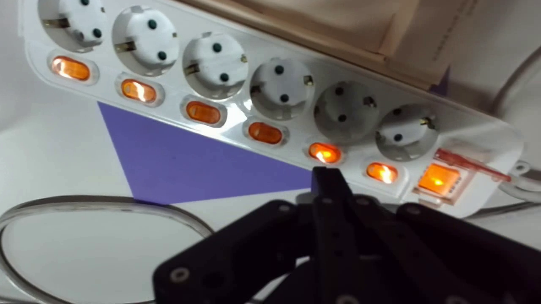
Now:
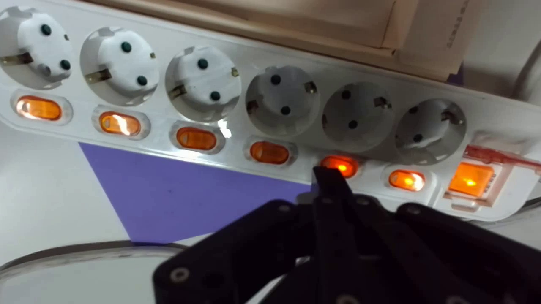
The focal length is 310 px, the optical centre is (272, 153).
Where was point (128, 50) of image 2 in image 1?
[154, 27]
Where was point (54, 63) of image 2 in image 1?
[88, 31]
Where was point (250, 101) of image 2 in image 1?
[254, 86]
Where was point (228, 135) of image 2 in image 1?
[231, 113]
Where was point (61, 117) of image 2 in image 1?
[89, 78]
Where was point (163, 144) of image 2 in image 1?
[174, 113]
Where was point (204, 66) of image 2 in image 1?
[218, 50]
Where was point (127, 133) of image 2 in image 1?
[144, 100]
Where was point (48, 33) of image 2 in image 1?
[86, 3]
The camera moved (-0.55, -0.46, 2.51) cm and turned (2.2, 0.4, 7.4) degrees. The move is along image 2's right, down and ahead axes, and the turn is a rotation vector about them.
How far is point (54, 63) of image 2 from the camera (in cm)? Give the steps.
Same point in image 1: (88, 31)
Lens distortion: small
Corrected for the turn = (88, 31) rotated by (-2.2, -0.4, -7.4) degrees = (74, 69)
Shift in x = 74 - 54 = 20 px
Pixels from centre = 74 - 272 = -198 px
Depth = (focal length * move right - pixels from centre * move ahead) / shift = (310 * (-0.55) - (-198) * 2.51) / 20 = (-170.5 - (-496.98)) / 20 = 326.48 / 20 = 16.3 cm
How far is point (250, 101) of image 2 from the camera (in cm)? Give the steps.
Same point in image 1: (254, 86)
Lens distortion: small
Corrected for the turn = (254, 86) rotated by (-2.2, -0.4, -7.4) degrees = (244, 101)
Shift in x = 244 - 250 = -6 px, too small to triangulate
Depth ~ 17.2 cm
